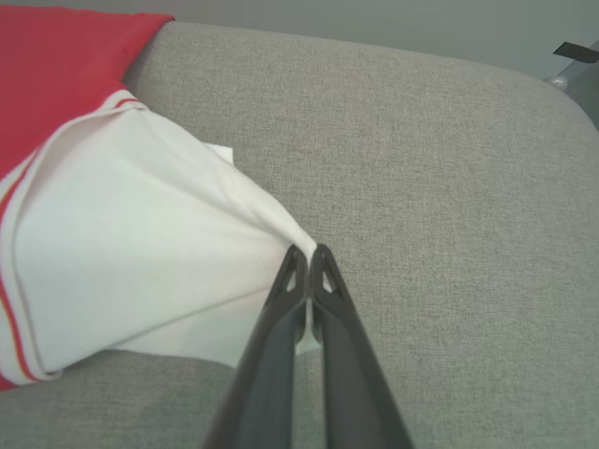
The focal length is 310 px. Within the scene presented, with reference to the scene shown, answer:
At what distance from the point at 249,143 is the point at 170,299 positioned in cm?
9.2

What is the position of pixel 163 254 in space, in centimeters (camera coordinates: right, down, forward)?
(-6.0, 1.3, 13.5)

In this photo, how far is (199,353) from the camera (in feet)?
0.451

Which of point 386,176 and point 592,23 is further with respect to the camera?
point 592,23

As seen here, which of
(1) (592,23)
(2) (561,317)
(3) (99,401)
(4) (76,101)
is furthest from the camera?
(1) (592,23)

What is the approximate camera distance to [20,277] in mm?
123

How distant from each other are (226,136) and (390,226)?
0.105 m

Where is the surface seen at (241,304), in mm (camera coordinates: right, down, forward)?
(-26, 36, 139)

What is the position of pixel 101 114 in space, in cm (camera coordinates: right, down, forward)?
(-9.4, -5.2, 14.2)

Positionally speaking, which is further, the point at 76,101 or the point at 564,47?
the point at 564,47

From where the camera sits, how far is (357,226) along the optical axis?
0.549ft

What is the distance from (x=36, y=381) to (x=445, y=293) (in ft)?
0.644

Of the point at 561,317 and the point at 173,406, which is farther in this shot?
the point at 561,317

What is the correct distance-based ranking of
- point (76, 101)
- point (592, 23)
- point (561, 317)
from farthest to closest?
point (592, 23), point (561, 317), point (76, 101)

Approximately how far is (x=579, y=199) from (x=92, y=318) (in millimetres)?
298

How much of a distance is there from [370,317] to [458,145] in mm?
127

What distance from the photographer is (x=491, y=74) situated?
0.768 ft

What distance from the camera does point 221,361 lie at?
13.8 centimetres

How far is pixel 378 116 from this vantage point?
19.3 cm

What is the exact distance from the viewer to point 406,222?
173 millimetres

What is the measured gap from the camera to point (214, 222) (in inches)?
5.43

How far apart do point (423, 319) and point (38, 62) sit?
0.248 m

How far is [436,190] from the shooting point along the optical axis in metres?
0.184
